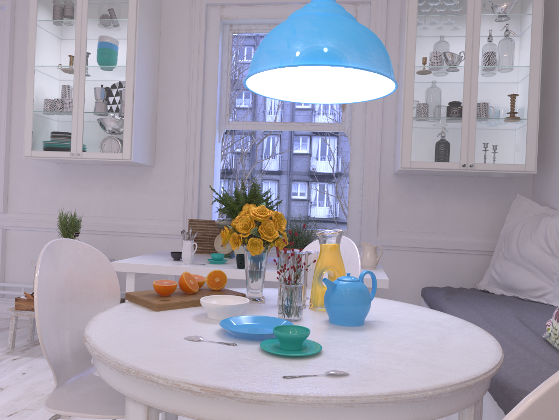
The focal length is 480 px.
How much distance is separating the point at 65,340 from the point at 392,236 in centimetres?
250

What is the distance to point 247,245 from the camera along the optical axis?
157 cm

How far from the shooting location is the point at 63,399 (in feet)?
4.16

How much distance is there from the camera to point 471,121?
3014mm

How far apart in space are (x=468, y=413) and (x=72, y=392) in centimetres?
102

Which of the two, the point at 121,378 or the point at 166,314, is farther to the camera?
the point at 166,314

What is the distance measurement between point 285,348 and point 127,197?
2921 millimetres

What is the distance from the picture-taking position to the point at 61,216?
333 cm

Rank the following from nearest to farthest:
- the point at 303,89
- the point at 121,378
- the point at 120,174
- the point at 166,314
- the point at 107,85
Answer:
the point at 121,378, the point at 166,314, the point at 303,89, the point at 107,85, the point at 120,174

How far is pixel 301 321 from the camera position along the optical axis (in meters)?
1.43

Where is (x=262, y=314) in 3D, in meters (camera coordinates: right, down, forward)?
(-0.05, 0.32, 1.50)

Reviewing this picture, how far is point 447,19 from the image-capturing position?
3.04 m

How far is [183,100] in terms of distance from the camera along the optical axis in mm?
3688

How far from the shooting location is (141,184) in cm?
373

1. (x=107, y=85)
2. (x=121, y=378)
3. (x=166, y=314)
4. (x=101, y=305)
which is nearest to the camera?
(x=121, y=378)

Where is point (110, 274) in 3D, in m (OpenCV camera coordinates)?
(-0.56, 0.21, 1.61)

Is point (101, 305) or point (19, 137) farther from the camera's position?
point (19, 137)

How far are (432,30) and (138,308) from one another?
253 centimetres

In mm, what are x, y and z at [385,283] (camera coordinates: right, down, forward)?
(542, 376, 2482)

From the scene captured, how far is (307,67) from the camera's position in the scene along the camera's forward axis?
2.02 meters

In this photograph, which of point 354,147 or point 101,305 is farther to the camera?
point 354,147

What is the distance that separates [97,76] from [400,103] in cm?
208

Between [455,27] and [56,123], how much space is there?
108 inches
